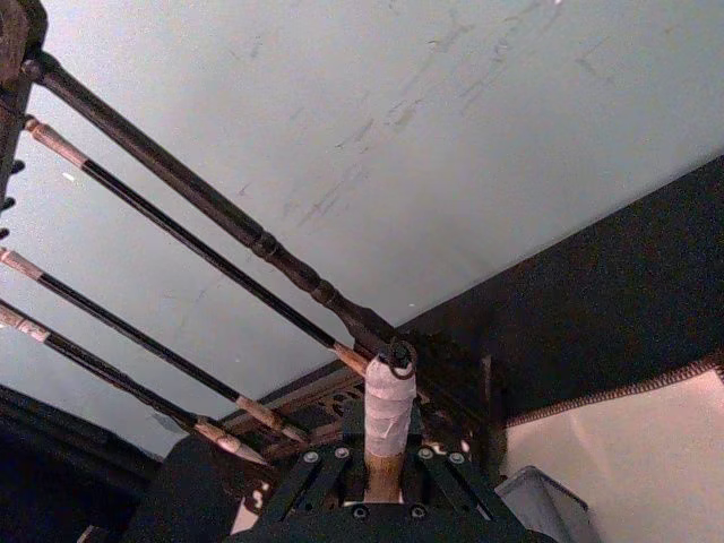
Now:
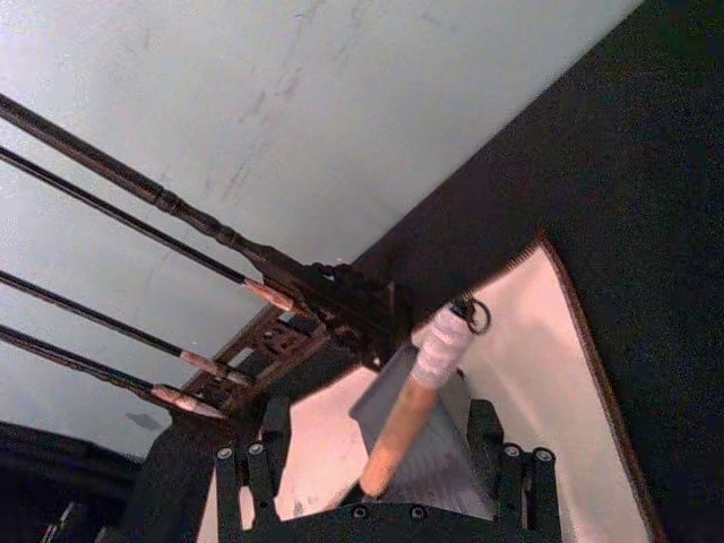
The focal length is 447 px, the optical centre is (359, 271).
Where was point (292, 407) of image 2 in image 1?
hidden
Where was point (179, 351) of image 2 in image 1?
[236, 395]
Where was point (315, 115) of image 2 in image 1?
[423, 152]
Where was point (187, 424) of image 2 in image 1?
[223, 462]
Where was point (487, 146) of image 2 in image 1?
[617, 214]
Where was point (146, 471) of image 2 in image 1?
[163, 474]
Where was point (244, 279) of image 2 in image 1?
[334, 344]
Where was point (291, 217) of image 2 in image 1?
[369, 254]
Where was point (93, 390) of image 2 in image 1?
hidden
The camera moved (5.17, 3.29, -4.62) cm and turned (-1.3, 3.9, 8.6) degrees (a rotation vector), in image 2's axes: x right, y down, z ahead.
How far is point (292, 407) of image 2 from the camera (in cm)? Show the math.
Same point in image 1: hidden, so can't triangulate
Depth by eye: about 46.9 cm
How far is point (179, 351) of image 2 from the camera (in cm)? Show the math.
Same point in image 1: (236, 395)
Lens distortion: small
Corrected for the turn = (236, 395) rotated by (1.3, -3.9, -8.6) degrees = (223, 406)
Shift in y = 406 - 351 = 55 px
Pixels from centre = 406 - 271 = 135 px
Depth = (focal length * move down - pixels from centre * move ahead) / shift = (447 * 3.29 - 135 * (-4.62)) / 55 = (1470.63 - (-623.7)) / 55 = 2094.33 / 55 = 38.1 cm
